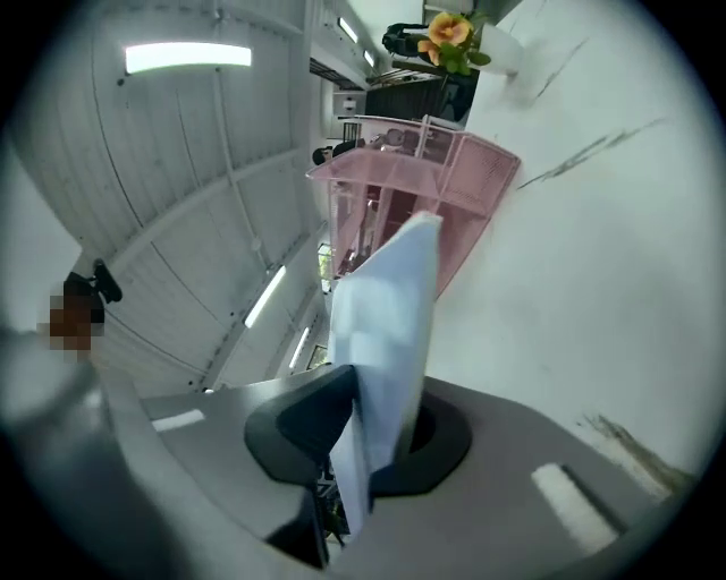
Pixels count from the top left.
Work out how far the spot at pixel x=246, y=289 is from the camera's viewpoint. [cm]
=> 249 cm.
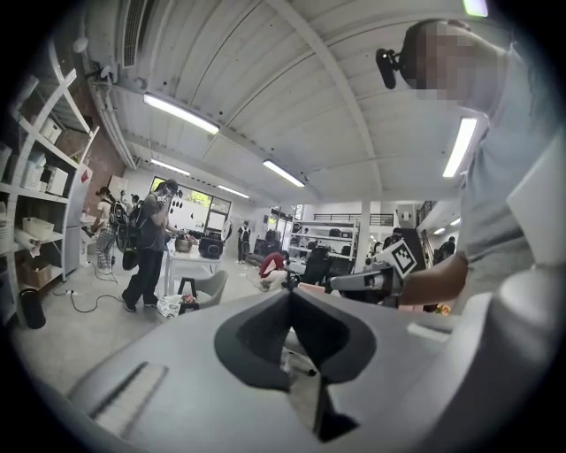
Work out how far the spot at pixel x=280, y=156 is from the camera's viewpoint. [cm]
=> 268 cm.
